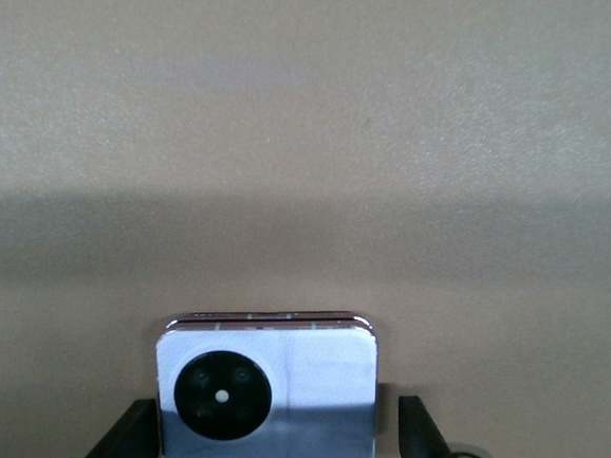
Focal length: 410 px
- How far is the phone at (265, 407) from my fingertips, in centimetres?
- 3.5 centimetres
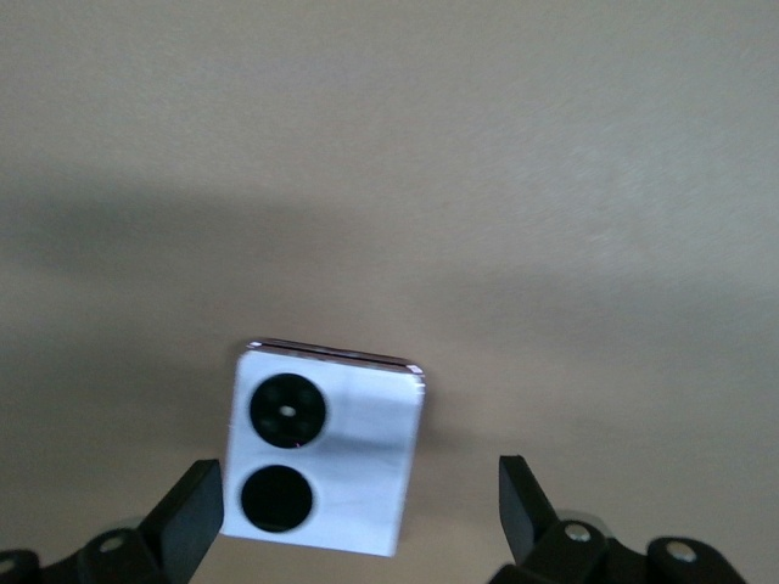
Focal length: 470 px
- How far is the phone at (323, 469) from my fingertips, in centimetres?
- 2.8 centimetres
